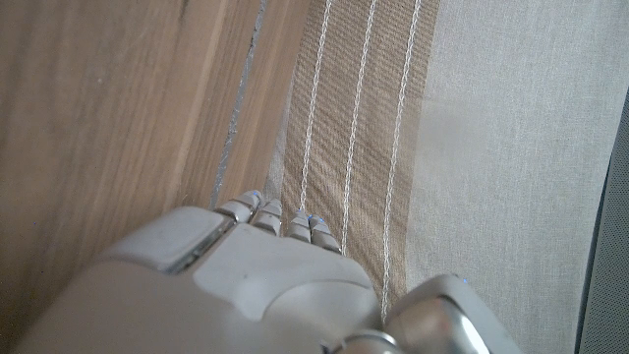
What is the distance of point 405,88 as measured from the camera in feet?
1.148
